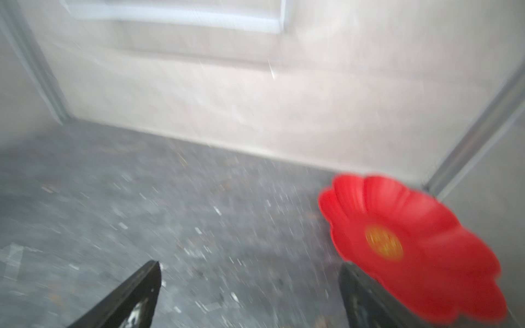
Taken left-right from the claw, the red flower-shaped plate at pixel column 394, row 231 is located 28.7 cm right.
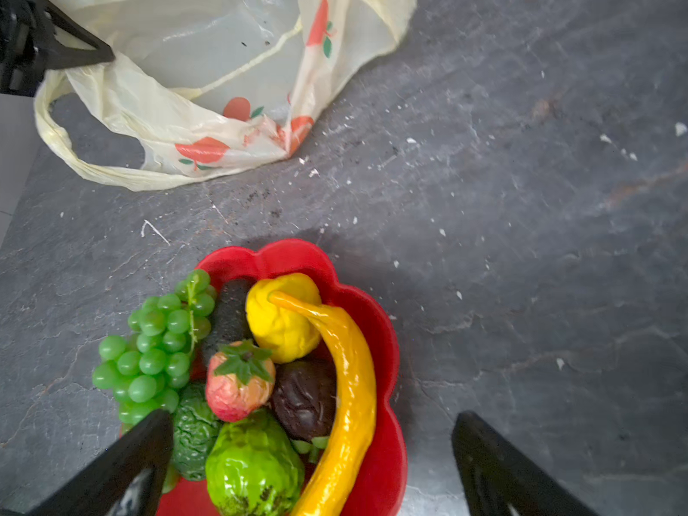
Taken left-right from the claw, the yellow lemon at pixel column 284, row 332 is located 2.1 cm left.
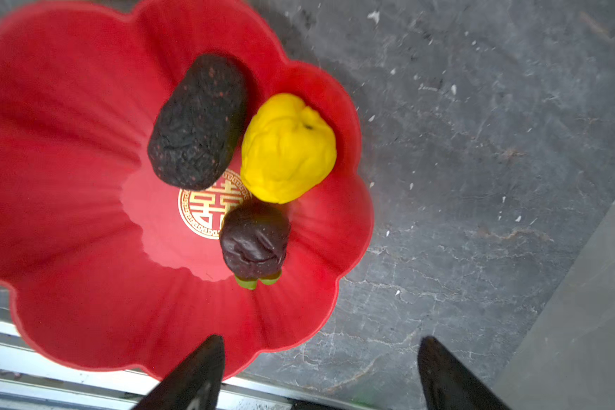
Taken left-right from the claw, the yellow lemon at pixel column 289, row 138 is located 1.9 cm left.
